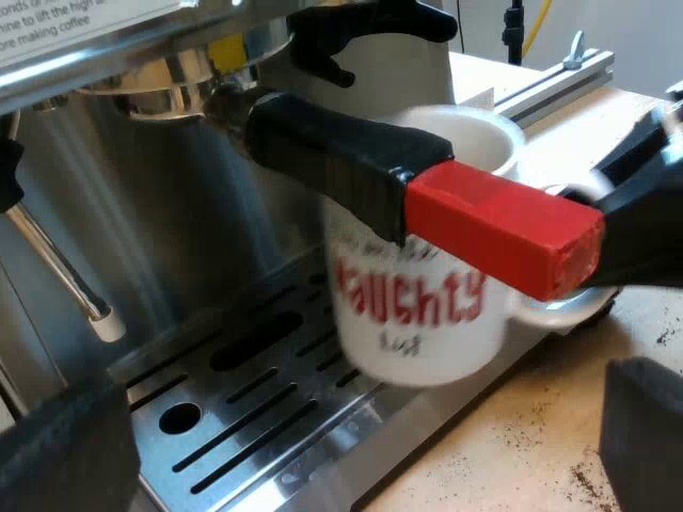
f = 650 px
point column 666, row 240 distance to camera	217 mm.
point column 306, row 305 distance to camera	354 mm.
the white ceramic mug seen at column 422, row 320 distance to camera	256 mm.
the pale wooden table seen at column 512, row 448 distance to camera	329 mm.
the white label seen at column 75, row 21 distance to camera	161 mm.
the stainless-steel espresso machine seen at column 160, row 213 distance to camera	320 mm.
